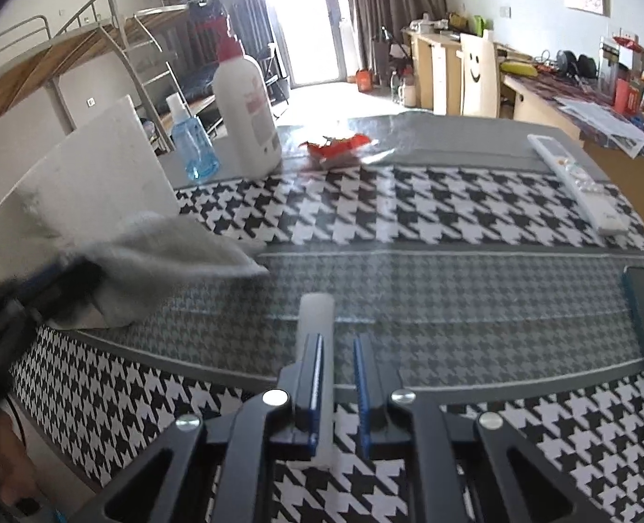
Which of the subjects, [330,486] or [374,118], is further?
[374,118]

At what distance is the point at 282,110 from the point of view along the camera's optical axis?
2.800 meters

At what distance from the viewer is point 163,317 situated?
21.9cm

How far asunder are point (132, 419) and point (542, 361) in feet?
0.951

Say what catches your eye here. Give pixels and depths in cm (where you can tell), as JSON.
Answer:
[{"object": "sock", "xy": [172, 253]}, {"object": "white remote", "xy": [578, 182], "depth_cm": 20.8}, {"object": "white translucent tube", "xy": [317, 318], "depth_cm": 19.0}, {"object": "blue bottle", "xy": [191, 145], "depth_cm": 34.1}]

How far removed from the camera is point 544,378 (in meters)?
0.128

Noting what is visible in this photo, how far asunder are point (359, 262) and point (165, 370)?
17.2 cm

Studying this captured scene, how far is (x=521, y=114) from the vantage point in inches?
23.78

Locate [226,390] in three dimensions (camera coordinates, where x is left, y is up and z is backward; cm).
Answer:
(6.3, -8.3, -16.8)

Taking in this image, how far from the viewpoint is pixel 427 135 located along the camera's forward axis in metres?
0.342

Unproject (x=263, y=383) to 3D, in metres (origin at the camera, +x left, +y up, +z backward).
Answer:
(0.038, -0.076, -0.168)

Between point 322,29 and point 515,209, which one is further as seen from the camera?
point 322,29

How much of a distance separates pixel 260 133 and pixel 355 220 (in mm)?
156

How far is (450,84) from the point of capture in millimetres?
1325

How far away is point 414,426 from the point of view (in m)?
0.063

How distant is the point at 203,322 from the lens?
0.683 feet

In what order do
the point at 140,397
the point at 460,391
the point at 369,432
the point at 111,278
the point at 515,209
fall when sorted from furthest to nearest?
the point at 515,209, the point at 140,397, the point at 460,391, the point at 111,278, the point at 369,432

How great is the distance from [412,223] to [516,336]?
0.417 ft
